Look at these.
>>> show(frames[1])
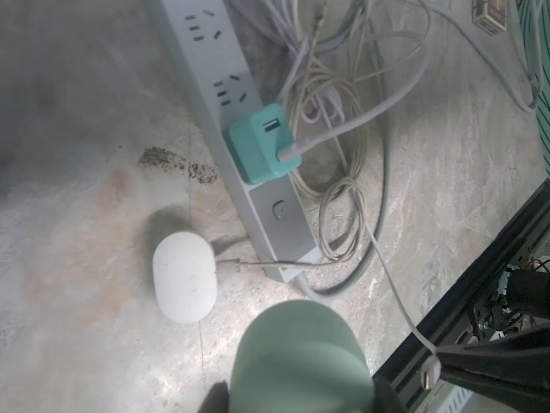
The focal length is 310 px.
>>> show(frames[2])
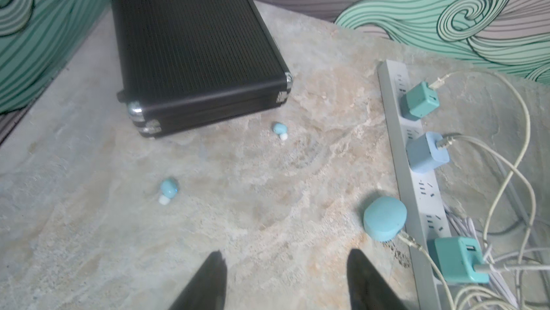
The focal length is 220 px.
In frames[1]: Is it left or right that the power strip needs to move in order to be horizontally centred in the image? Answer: right
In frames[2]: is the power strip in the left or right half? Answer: right
